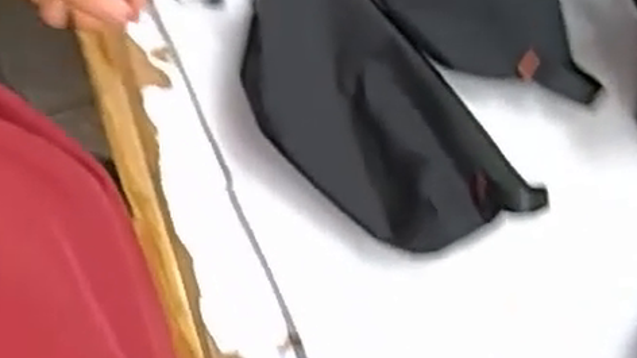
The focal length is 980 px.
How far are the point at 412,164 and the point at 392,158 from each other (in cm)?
1.3

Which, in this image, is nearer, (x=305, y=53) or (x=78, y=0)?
(x=78, y=0)

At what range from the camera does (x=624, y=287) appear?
551 millimetres

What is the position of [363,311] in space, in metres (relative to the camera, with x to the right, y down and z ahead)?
(0.026, 0.075, 0.563)

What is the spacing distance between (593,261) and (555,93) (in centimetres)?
9.9

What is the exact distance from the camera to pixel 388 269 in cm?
56.2

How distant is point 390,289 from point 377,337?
2.8cm

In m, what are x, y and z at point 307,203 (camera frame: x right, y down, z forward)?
(-0.006, 0.014, 0.572)

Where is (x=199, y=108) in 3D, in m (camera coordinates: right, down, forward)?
(-0.070, -0.042, 0.584)

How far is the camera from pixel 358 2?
55.0 cm

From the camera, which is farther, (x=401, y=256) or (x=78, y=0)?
(x=401, y=256)

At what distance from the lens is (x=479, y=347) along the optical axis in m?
0.549

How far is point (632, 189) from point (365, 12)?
0.185m

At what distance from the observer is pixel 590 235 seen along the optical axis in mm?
556

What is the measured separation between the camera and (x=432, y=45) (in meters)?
0.552

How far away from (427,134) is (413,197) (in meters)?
0.038

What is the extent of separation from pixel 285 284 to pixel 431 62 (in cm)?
15.2

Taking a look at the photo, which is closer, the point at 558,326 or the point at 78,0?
the point at 78,0

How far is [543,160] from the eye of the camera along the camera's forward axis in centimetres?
56.0

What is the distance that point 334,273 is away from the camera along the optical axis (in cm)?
56.8

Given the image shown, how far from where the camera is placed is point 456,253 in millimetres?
551
